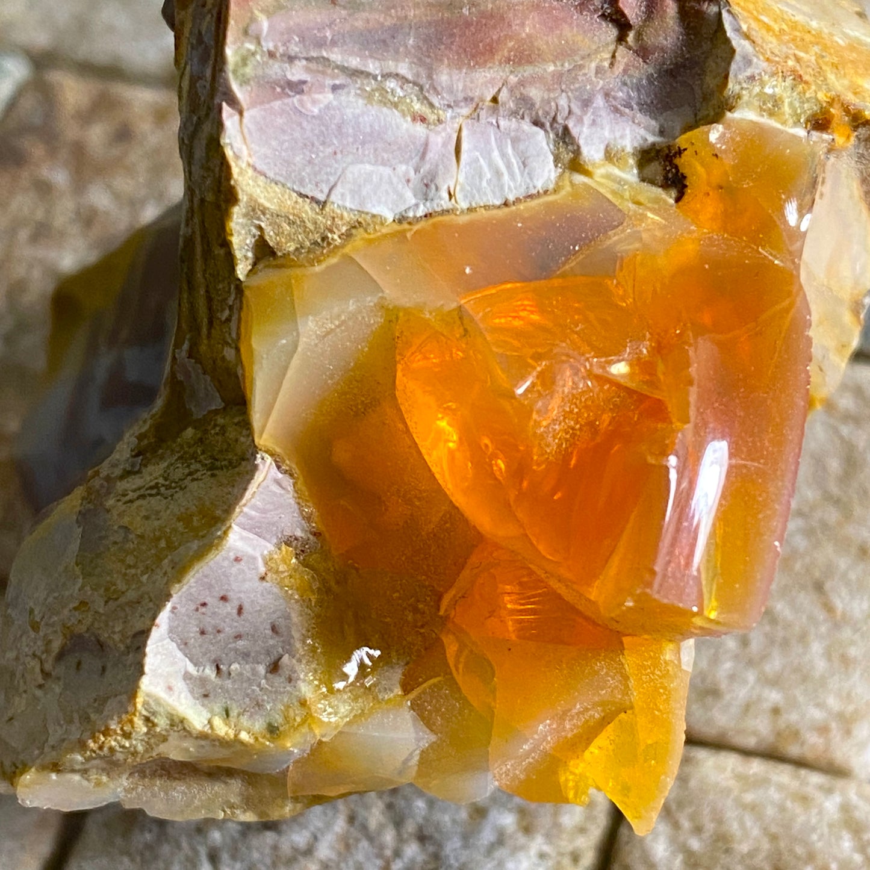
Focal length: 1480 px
distance camera to the orange opal crystal at (x=556, y=453) - 10.4 cm
sensor-to-point at (x=56, y=542) distance - 12.3 cm
d(the orange opal crystal at (x=556, y=453), the point at (x=423, y=368)) - 1.1 cm
